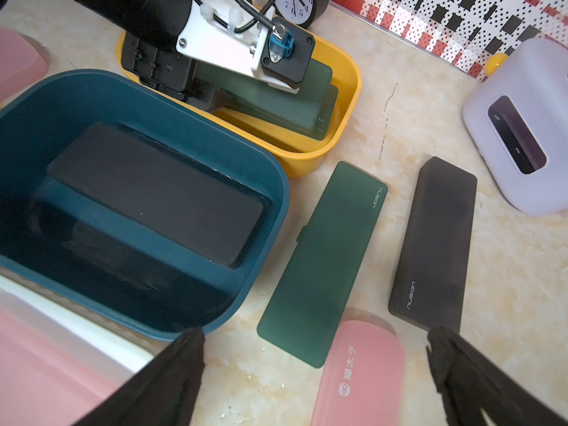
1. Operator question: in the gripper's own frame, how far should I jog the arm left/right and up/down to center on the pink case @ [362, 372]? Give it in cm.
right by 4.5 / down by 14.4
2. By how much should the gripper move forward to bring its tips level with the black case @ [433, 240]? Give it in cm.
17.6
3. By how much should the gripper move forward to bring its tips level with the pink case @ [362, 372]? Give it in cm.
8.0
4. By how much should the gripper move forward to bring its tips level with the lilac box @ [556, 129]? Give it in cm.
22.2
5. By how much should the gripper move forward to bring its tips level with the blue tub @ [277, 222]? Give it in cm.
12.3
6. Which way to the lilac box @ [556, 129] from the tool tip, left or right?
right
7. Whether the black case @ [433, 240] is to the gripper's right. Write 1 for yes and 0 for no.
1
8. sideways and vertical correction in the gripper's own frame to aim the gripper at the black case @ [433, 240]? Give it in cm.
right by 13.8 / down by 6.7
